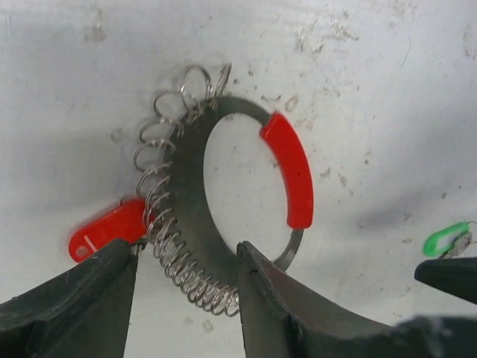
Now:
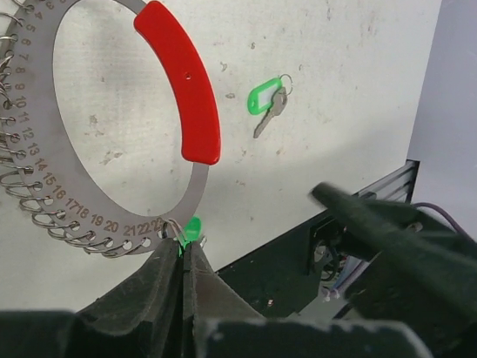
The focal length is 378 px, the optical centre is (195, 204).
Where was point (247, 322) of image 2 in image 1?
on the gripper
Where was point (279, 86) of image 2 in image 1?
[465, 231]
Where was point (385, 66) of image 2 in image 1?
out of view
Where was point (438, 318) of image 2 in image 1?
out of view
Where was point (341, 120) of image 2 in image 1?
out of view
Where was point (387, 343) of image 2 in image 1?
on the gripper
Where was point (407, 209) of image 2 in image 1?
moved
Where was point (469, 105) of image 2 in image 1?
out of view
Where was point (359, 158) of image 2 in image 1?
out of view
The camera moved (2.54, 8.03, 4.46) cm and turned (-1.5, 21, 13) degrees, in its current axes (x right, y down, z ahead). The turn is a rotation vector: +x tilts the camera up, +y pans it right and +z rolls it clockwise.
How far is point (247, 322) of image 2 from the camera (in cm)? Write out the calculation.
Match in image 1: it moves with the camera, so can't triangulate
Depth by eye ≈ 3.3 cm
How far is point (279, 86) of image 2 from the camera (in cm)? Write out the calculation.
Match in image 1: (465, 231)
Lens distortion: small
Without the rotation = (465, 231) rotated by (1.5, -21, -13) degrees = (292, 180)
Shift in y = 180 − 86 = 94 px
Pixels from centre = 180 − 204 = -24 px
Depth = (focal length × move down − pixels from centre × move ahead) / shift = (378 × 8.03 − (-24) × 4.46) / 94 = (3035.34 − (-107.04)) / 94 = 3142.38 / 94 = 33.4 cm
